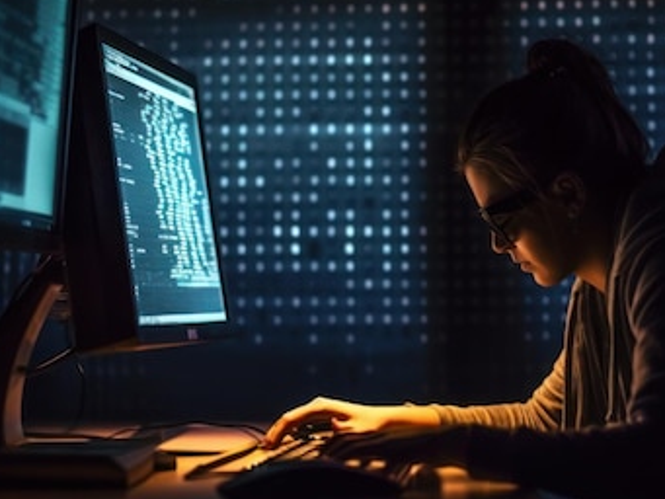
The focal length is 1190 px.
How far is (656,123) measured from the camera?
9.18 ft

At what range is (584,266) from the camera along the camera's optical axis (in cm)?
166

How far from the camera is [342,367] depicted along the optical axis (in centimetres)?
287

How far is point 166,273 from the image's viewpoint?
1.64m

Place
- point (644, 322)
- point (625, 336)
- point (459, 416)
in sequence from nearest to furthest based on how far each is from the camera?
point (644, 322), point (625, 336), point (459, 416)

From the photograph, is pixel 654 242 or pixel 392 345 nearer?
pixel 654 242

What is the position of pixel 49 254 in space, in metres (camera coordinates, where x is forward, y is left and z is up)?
(1.48, 0.34, -0.01)

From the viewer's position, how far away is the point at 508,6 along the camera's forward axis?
2.85 m

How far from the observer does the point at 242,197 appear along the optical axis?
9.46 feet

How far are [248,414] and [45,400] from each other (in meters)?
0.52

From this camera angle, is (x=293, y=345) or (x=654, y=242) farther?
(x=293, y=345)

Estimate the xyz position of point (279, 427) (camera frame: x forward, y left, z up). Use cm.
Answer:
(170, 7, -25)

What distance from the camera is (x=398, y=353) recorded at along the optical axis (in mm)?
2856

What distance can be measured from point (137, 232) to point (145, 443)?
265 mm

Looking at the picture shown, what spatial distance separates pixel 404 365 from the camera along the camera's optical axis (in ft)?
9.37

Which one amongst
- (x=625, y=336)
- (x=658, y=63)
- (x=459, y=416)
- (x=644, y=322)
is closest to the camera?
(x=644, y=322)

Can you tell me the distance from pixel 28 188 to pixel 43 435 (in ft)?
1.70

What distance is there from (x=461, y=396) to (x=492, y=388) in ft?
0.25

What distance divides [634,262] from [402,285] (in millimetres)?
1474

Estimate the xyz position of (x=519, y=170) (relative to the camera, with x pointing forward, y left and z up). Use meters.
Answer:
(1.56, -0.25, 0.10)

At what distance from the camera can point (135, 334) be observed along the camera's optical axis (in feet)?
4.76

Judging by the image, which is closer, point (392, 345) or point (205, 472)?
point (205, 472)

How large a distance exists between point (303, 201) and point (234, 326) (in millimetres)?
967
